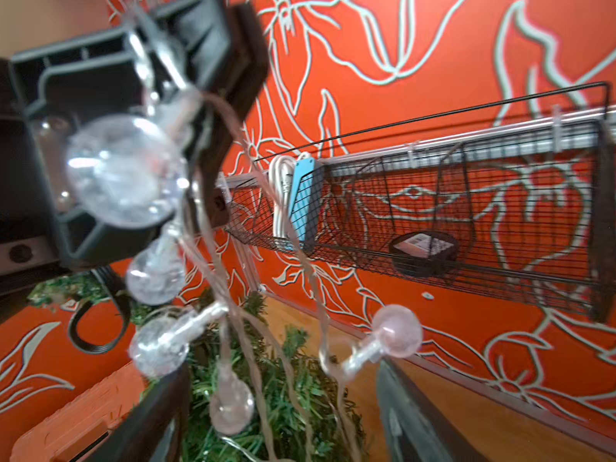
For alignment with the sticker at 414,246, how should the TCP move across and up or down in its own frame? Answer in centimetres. Right by 17.2 cm, down by 9.1 cm
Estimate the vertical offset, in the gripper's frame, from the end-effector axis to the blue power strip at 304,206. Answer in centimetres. Down by 8.8 cm
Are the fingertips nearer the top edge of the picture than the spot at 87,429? Yes
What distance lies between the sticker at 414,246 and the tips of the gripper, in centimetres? 30.8 cm
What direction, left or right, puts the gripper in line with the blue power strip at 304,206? Right
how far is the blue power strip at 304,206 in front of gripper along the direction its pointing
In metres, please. 0.362 m
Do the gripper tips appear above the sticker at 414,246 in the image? No
